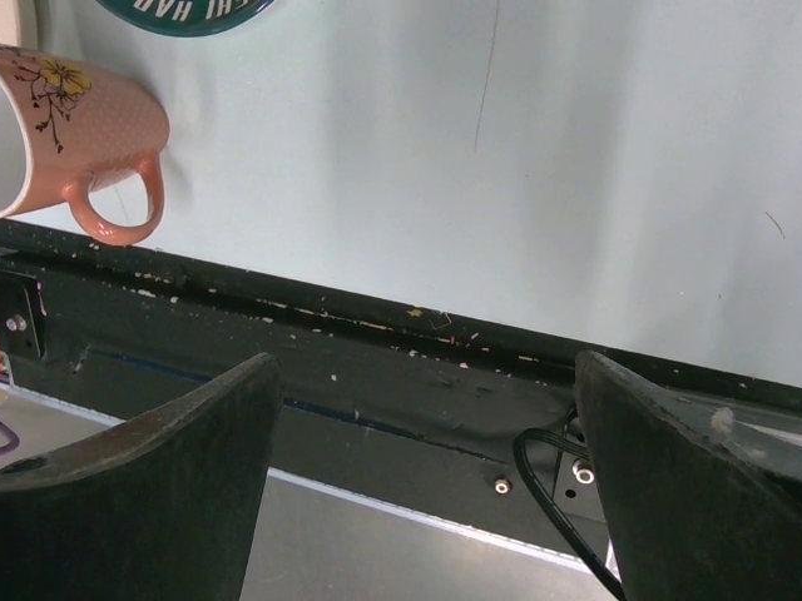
> Measure the gap from the fingertips to the mug seen at (31, 128). (Unit: cm) Roughly is fine.
22 cm
